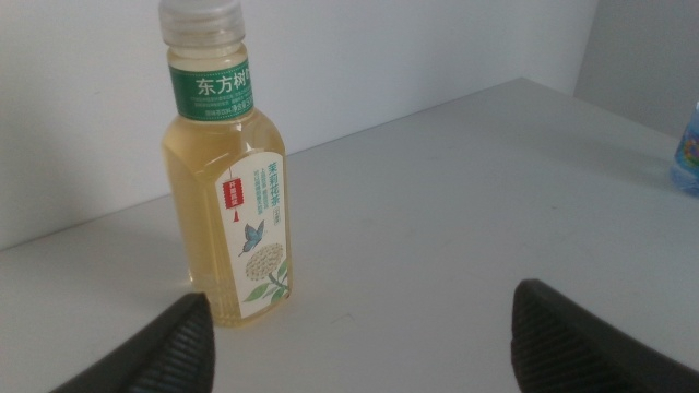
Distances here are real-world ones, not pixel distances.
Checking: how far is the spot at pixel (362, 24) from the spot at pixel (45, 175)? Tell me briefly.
Approximately 0.317 m.
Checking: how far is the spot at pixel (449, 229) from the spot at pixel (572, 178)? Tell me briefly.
Approximately 0.165 m.
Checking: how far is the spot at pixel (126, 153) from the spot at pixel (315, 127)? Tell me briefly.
Approximately 0.191 m.
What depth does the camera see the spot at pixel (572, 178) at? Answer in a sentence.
The camera is 0.511 m from the spot at pixel (572, 178).
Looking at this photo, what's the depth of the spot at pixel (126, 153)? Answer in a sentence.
The spot at pixel (126, 153) sits about 0.427 m away.
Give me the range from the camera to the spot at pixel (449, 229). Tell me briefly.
Estimated at 0.440 m.
